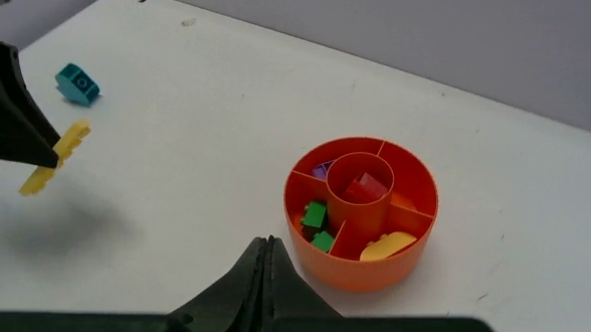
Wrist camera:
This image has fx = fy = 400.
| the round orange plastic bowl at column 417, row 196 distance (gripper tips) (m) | 0.31 |
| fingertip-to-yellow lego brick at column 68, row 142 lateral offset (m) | 0.21 left |
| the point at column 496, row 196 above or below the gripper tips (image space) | above |
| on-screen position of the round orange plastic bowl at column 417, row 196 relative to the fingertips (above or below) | above |
